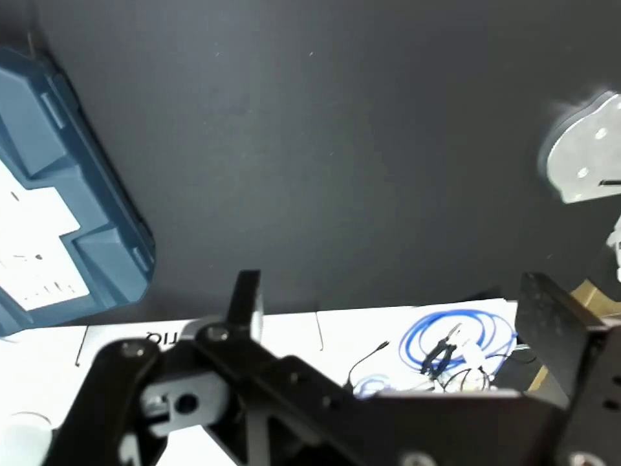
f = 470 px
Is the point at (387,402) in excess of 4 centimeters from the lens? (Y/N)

Y.

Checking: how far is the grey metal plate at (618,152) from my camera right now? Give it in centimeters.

80.3 centimeters.

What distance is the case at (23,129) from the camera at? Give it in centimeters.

53.4 centimeters.

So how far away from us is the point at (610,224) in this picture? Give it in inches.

36.0 inches.

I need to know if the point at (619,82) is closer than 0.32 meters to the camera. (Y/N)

N.

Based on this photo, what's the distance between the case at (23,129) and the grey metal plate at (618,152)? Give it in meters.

0.883 meters.

